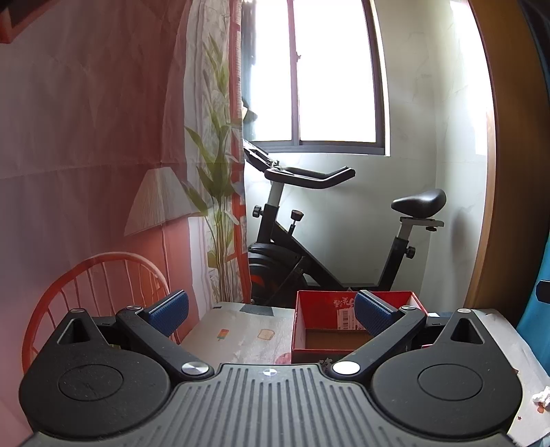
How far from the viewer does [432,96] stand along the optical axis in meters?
0.99

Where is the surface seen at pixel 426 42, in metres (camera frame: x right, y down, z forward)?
(0.842, -1.017, 0.906)

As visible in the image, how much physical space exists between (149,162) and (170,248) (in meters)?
0.20

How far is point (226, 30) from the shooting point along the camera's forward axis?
683mm

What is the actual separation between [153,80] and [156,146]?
144 millimetres

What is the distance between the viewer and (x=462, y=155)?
0.78 m

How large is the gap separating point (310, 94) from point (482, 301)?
1341mm

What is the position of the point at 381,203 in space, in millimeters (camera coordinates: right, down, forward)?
(568, -142, 1226)

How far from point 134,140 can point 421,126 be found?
1.27m

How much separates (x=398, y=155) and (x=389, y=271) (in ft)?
1.92

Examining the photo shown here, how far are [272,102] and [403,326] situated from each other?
155.3 centimetres

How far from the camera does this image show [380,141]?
1.27 metres

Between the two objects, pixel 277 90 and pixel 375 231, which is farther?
pixel 277 90

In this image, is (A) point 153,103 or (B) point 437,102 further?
(B) point 437,102

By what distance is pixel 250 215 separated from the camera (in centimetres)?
131.1

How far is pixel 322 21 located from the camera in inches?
45.53

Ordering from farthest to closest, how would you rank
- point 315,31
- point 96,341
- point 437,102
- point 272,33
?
point 272,33 → point 315,31 → point 437,102 → point 96,341

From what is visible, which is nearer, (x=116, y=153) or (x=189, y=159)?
(x=116, y=153)

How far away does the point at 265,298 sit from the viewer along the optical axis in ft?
3.89

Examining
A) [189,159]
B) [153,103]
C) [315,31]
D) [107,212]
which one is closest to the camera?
[107,212]

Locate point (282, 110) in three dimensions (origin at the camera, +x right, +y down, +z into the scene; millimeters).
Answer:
(67, -710, 1399)

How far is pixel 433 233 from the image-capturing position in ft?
3.77

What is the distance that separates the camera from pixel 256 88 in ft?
4.62
